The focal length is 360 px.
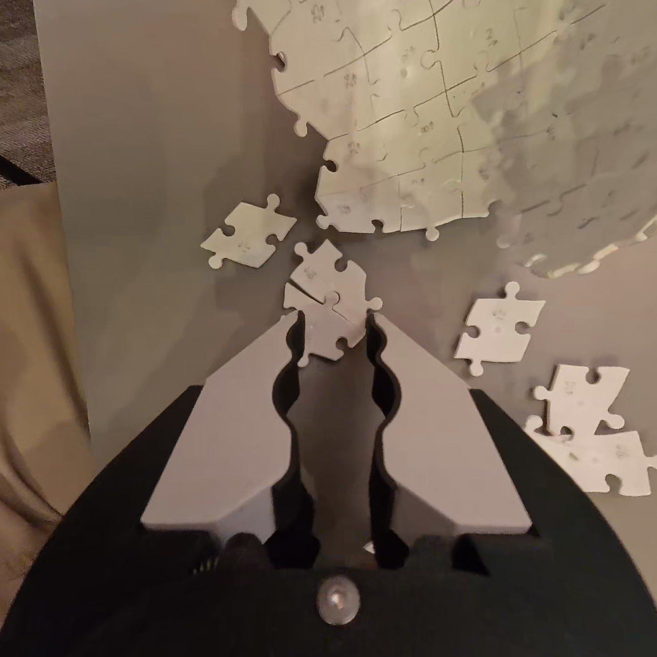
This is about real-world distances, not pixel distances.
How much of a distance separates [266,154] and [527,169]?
11.1 centimetres

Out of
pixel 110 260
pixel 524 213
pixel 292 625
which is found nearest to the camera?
pixel 292 625

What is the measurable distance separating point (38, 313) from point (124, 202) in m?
0.066

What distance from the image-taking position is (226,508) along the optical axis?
0.063 meters

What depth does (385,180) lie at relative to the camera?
0.527 ft

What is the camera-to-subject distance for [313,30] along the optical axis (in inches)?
5.29

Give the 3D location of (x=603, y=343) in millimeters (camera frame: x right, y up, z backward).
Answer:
(114, -7, -147)

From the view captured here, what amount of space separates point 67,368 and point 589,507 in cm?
20.2

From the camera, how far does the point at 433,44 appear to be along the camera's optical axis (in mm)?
142

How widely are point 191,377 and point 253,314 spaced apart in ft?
0.127

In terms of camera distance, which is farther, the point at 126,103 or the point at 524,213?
the point at 126,103

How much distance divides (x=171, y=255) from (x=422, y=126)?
4.81 inches

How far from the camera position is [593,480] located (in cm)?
13.5

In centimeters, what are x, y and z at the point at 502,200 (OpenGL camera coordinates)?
(7.0, 5.1, -14.8)

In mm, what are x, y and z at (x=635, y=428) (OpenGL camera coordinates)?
(123, -41, -140)

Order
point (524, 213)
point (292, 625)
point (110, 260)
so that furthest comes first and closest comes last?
point (110, 260) → point (524, 213) → point (292, 625)

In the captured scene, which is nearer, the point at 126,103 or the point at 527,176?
the point at 527,176

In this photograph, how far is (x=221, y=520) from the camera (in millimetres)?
61

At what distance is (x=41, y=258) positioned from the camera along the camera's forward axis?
178 millimetres

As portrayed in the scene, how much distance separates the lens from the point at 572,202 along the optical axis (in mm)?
121

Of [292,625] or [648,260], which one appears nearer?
[292,625]

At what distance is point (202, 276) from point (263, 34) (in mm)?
120

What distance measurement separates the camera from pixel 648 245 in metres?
0.152
